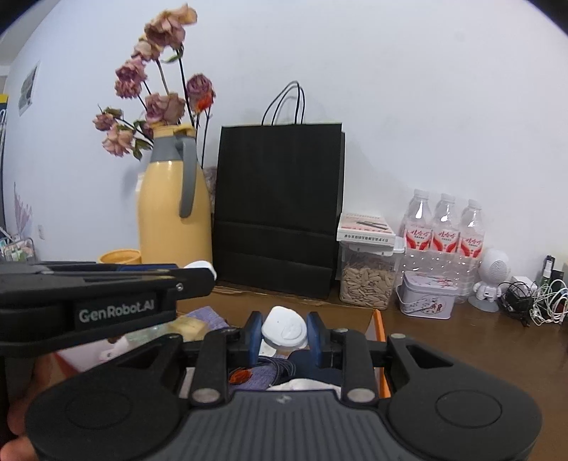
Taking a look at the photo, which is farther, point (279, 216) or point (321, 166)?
point (279, 216)

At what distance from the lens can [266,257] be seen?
52.7cm

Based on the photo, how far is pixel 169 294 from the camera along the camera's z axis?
9.9cm

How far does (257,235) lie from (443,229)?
383 millimetres

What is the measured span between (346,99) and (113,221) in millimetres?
845

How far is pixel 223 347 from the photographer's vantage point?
81 mm

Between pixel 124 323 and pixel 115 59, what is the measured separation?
109.9cm

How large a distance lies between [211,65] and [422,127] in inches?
21.77

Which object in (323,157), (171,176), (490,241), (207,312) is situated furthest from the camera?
(490,241)

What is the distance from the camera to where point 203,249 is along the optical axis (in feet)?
1.513

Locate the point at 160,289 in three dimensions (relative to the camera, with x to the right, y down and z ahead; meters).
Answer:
(-0.049, 0.013, 0.096)

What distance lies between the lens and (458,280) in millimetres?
474

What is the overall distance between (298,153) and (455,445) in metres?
0.480

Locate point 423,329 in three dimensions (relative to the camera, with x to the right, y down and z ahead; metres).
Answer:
(0.242, 0.128, 0.403)

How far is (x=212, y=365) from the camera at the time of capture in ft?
0.228

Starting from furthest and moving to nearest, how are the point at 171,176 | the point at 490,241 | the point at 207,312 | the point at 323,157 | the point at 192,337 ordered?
the point at 490,241
the point at 323,157
the point at 171,176
the point at 207,312
the point at 192,337

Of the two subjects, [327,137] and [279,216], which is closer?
[327,137]

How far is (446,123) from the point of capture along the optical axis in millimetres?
444

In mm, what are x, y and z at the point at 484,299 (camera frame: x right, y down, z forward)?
(459, 100, 474)

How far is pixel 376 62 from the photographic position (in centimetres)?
44.6

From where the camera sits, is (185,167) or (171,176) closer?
(185,167)

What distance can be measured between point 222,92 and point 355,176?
397 millimetres

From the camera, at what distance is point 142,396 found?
0.050m
